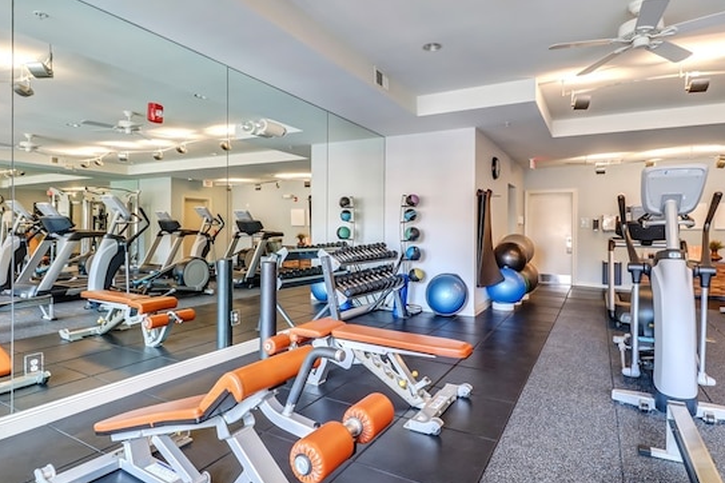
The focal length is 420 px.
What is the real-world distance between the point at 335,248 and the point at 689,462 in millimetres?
3611

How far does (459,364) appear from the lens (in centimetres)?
384

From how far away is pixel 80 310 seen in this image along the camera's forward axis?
4429 mm

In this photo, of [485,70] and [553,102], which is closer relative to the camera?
[485,70]

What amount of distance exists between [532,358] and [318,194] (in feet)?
11.1

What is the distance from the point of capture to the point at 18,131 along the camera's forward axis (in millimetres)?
2953

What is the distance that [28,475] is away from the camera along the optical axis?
2189 millimetres

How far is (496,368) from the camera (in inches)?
147

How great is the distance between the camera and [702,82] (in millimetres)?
3949

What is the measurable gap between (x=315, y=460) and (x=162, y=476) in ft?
3.79

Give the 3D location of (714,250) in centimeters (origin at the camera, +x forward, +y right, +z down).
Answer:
(750, 656, 16)

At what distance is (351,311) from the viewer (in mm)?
5183

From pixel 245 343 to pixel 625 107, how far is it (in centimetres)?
577

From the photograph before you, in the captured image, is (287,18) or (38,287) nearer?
(287,18)

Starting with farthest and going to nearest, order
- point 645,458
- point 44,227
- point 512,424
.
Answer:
point 44,227, point 512,424, point 645,458

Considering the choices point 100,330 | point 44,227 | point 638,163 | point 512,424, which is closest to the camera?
point 512,424

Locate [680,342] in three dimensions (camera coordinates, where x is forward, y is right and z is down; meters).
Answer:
(2.56, 2.01, 0.64)

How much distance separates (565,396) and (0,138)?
14.2 feet

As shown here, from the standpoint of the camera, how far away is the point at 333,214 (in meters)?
6.01

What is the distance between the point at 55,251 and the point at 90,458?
2474 mm

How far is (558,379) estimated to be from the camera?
3.44m

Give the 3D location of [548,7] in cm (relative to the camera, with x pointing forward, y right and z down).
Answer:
(313, 142, -179)

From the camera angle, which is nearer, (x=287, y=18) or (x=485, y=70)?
(x=287, y=18)
